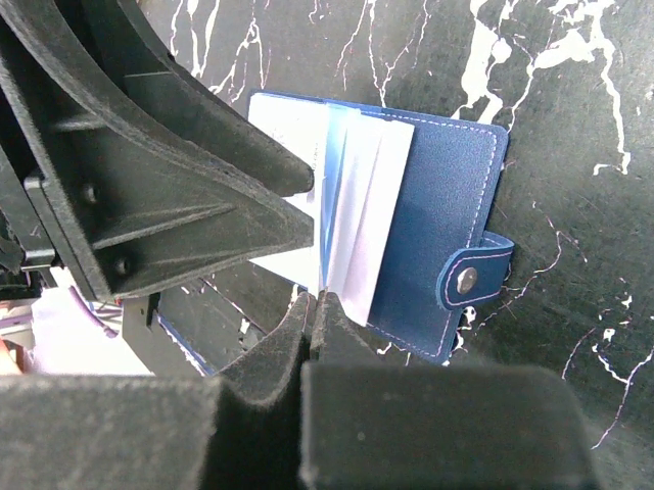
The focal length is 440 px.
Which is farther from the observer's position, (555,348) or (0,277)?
(0,277)

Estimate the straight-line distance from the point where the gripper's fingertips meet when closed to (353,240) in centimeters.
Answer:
7.3

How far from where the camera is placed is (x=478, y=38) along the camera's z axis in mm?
173

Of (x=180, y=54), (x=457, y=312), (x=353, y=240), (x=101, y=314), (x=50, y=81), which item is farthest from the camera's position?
(x=101, y=314)

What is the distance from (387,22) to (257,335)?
0.202 metres

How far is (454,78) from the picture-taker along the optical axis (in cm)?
18.2

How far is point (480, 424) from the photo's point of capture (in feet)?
0.100

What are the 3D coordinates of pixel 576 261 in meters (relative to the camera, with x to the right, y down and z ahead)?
(0.090, 0.006, 0.157)

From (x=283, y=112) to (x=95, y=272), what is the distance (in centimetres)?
12.9

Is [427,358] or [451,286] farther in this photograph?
[427,358]

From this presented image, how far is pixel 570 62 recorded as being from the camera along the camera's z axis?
152 millimetres

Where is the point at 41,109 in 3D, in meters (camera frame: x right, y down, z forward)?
(-0.080, -0.038, 0.125)

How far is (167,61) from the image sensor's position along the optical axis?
0.596ft

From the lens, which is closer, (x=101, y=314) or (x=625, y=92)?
(x=625, y=92)

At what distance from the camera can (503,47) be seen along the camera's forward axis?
0.167 meters

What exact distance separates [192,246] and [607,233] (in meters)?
0.149

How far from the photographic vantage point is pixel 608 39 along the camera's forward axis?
0.143 m

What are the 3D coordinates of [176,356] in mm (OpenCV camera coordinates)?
(-125, 93, 370)

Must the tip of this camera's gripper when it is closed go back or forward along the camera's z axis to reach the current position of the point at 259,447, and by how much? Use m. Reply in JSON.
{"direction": "back", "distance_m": 0.098}

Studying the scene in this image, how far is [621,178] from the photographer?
0.145 metres

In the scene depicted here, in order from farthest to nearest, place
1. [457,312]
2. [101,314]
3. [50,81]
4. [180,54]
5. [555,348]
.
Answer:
[101,314] > [180,54] > [457,312] > [555,348] > [50,81]

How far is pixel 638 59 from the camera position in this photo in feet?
0.455

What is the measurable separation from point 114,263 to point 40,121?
0.054m

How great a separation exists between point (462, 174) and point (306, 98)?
0.332 ft

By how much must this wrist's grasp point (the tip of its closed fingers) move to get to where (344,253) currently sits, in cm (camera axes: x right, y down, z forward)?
(1.2, -1.5, 7.2)

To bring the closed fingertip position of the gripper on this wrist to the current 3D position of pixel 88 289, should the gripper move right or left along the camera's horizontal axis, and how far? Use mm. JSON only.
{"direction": "left", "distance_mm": 80}
